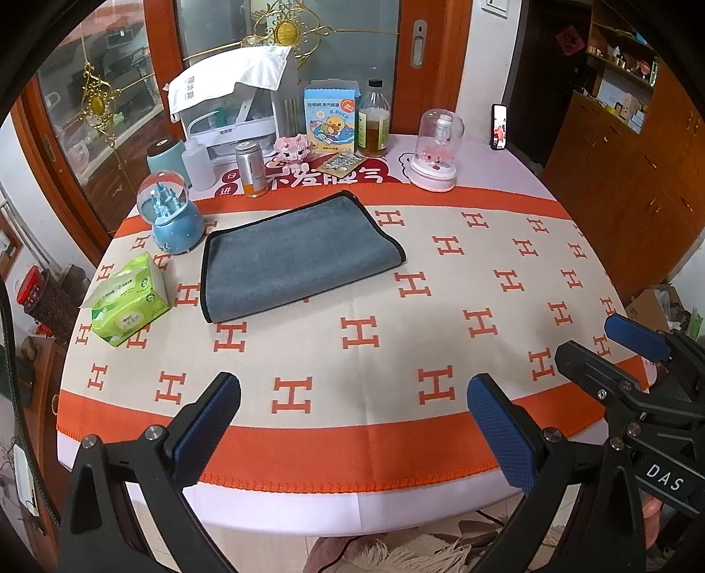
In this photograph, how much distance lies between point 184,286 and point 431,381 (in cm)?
39.0

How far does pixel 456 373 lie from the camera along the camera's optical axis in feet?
1.023

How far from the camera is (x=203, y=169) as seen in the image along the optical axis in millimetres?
497

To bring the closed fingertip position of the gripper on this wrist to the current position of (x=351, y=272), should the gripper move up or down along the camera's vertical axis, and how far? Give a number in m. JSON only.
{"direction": "up", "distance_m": 0.070}

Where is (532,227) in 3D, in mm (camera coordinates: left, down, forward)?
(-391, -153, 476)

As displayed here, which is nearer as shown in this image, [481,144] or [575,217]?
[481,144]

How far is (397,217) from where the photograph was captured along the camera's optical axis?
0.468 metres

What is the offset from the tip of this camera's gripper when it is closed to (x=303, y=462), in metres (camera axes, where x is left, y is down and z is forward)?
(0.051, 0.143, 0.123)

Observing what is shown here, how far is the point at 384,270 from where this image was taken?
1.279 ft

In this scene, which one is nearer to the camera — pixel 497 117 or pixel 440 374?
pixel 440 374

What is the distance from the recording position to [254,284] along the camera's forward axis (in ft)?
1.183

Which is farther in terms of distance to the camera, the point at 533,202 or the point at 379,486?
the point at 533,202

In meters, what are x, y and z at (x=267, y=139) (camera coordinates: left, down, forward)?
(0.203, -0.387, 0.556)

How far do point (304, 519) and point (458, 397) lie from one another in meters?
0.228

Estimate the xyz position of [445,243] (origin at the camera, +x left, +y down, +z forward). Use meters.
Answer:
(-0.160, -0.094, 0.434)

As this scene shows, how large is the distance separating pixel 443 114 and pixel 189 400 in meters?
0.620

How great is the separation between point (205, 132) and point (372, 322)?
581 millimetres

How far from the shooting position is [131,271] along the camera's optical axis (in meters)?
0.318

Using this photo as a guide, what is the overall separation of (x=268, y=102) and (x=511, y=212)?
0.602m

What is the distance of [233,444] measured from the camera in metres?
0.259

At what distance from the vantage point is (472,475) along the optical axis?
24.1cm

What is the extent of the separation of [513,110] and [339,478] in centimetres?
366.2

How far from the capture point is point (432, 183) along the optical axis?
1.642 ft

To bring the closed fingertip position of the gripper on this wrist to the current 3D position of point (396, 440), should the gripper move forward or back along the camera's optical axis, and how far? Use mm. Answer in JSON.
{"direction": "forward", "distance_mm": 139}

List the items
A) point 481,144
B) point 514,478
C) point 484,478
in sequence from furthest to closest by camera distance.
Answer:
point 481,144, point 484,478, point 514,478

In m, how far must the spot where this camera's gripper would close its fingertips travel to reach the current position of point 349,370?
0.190

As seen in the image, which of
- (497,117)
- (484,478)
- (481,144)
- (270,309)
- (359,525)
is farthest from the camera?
(481,144)
